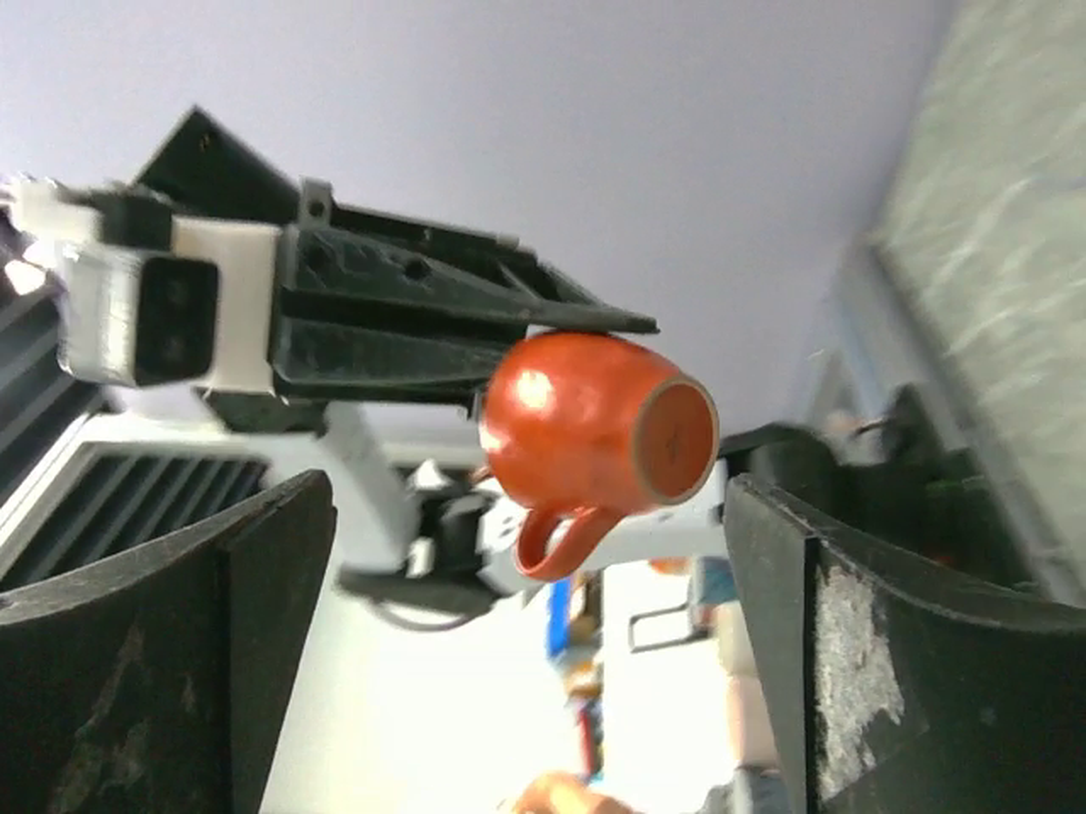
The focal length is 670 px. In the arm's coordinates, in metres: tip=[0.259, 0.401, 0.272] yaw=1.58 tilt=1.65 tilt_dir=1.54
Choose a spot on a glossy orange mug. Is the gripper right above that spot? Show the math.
Glossy orange mug: pixel (598, 433)
Where the gripper would land: right of the picture
Gap right in the picture ≈ 0.031 m, ignoring height (the point only appears left of the landing spot because of the viewpoint)
Gap up in the picture ≈ 0.021 m
Picture right, in the arm's axes = (cos(yaw), sin(yaw)) = (cos(1.58), sin(1.58)) = (-0.009, 1.000)
Picture up, in the arm's axes = (-sin(yaw), cos(yaw)) = (-1.000, -0.009)
Move = gap right · picture right + gap up · picture up = 0.031 · (-0.009, 1.000) + 0.021 · (-1.000, -0.009) = (-0.021, 0.031) m
Goal = tip + move = (0.259, 0.401) + (-0.021, 0.031) = (0.238, 0.432) m
Length of the move = √((-0.021)² + 0.031²) = 0.037 m
Lined up (within 0.02 m)? 0.037 ≥ 0.02, so no
